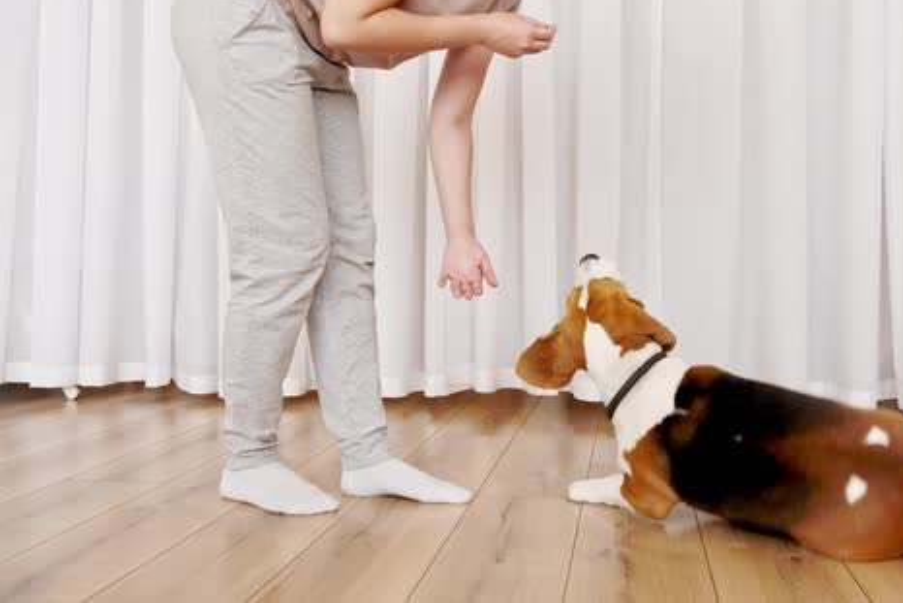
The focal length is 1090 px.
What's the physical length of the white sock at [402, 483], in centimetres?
about 23.2 cm
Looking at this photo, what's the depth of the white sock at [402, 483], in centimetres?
about 191.6 cm
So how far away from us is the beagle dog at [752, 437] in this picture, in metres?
about 1.674 m
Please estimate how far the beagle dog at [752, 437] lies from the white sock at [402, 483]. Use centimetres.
about 63.7 cm
